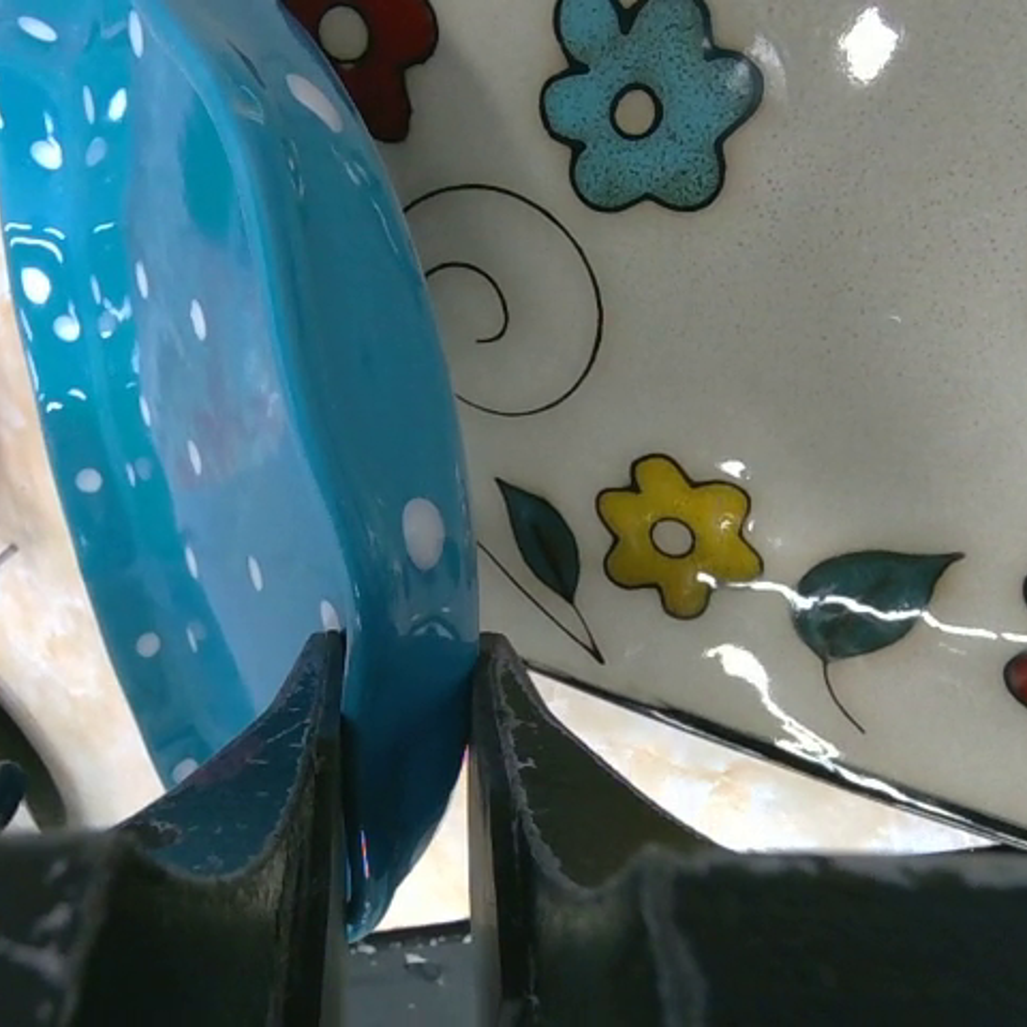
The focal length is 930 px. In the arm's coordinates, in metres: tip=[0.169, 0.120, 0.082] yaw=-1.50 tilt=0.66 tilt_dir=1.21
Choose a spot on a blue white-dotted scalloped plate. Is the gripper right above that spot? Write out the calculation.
Blue white-dotted scalloped plate: at (212, 266)
Where the gripper would land: (588, 486)
Offset right in the image ≈ -0.072 m
Offset up in the image ≈ 0.039 m
Image right, in the arm's axes = (cos(yaw), sin(yaw)) = (cos(-1.50), sin(-1.50)) = (0.071, -0.997)
Image up, in the arm's axes = (-sin(yaw), cos(yaw)) = (0.997, 0.071)
Move = offset right × image right + offset up × image up = -0.072 × (0.071, -0.997) + 0.039 × (0.997, 0.071) = (0.034, 0.075) m
Target = tip + move = (0.169, 0.120) + (0.034, 0.075) = (0.203, 0.195) m
Distance to move = √(0.034² + 0.075²) = 0.082 m
Lined up (within 0.02 m)? 0.082 ≥ 0.02, so no
